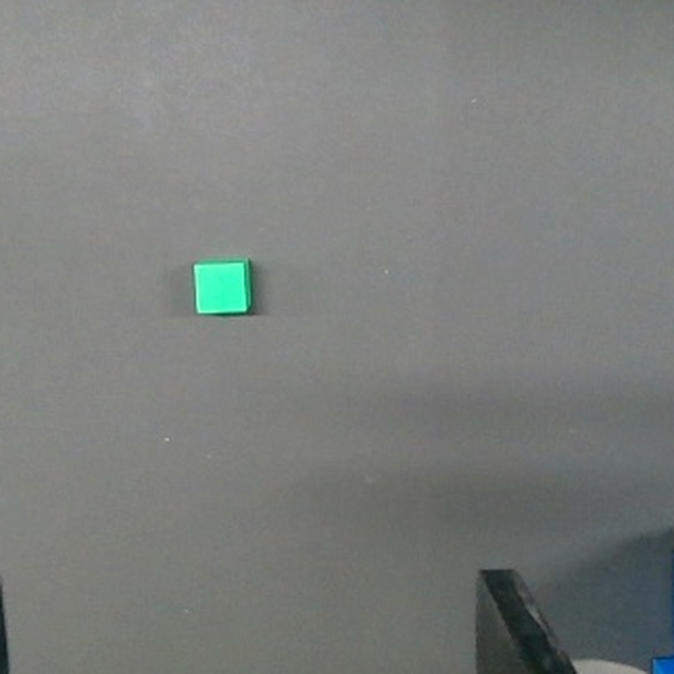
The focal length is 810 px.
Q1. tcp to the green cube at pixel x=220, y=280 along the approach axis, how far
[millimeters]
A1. 411 mm from the fingertips.

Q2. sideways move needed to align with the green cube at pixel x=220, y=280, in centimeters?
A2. Around 4.3 cm left.

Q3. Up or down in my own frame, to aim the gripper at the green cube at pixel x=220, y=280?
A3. Move up.

